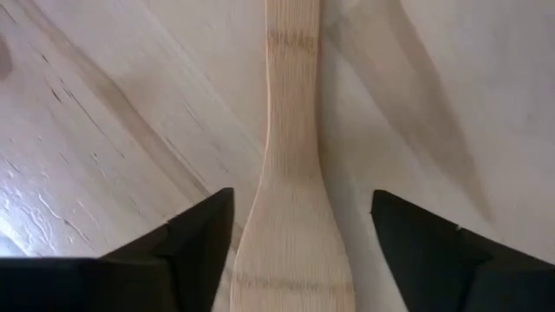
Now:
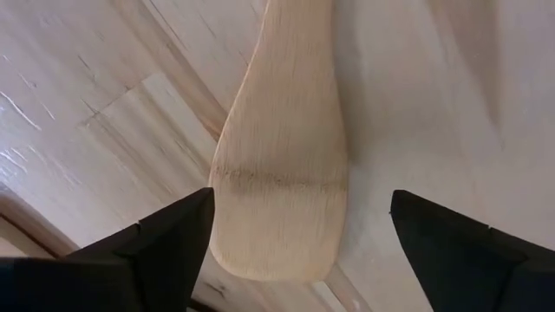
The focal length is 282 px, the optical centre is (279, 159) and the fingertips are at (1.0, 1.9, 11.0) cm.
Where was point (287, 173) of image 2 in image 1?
[297, 279]
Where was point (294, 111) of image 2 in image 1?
[295, 227]
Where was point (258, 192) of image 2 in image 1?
[274, 297]
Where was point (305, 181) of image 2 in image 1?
[314, 285]
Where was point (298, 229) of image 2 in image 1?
out of view
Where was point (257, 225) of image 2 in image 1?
out of view
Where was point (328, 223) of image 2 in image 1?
out of view
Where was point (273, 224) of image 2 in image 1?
out of view
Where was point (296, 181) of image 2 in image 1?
[306, 285]
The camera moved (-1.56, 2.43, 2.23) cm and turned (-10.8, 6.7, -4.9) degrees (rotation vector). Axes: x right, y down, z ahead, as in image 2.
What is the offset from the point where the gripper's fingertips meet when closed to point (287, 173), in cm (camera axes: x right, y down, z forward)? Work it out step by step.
In image 1: (297, 279)
Lens distortion: small
Corrected for the turn = (297, 279) rotated by (10.8, -6.7, 4.9) degrees = (256, 220)
Shift in y = 220 - 173 = 47 px
Pixels from centre = 220 - 159 = 61 px
Depth = (focal length · move down - pixels from centre · move ahead) / shift = (282 · 2.43 - 61 · 2.23) / 47 = (685.26 - 136.03) / 47 = 549.23 / 47 = 11.7 cm
Right of the camera = (x - centre x) · depth / focal length = (287 - 279) · 11.7 / 282 = 0.3 cm
Down from the camera = (y - centre y) · depth / focal length = (173 - 159) · 11.7 / 282 = 0.6 cm
From the fingertips = (right, down, depth) - fingertips = (0.3, 0.6, 11.7) - (1.0, 1.9, 11.0) = (-0.7, -1.3, 0.7) cm
Between the fingers? maybe
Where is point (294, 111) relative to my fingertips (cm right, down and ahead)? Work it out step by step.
In image 1: (295, 227)
Lens distortion: small
Corrected for the turn = (295, 227) rotated by (10.8, -6.7, 4.9) degrees = (258, 172)
Shift in y = 172 - 111 = 61 px
Pixels from centre = 172 - 159 = 13 px
Depth = (focal length · move down - pixels from centre · move ahead) / shift = (282 · 2.43 - 13 · 2.23) / 61 = (685.26 - 28.99) / 61 = 656.27 / 61 = 10.8 cm
Right of the camera = (x - centre x) · depth / focal length = (294 - 279) · 10.8 / 282 = 0.6 cm
Down from the camera = (y - centre y) · depth / focal length = (111 - 159) · 10.8 / 282 = -1.8 cm
From the fingertips = (right, down, depth) - fingertips = (0.6, -1.8, 10.8) - (1.0, 1.9, 11.0) = (-0.4, -3.7, -0.2) cm
Between the fingers? no
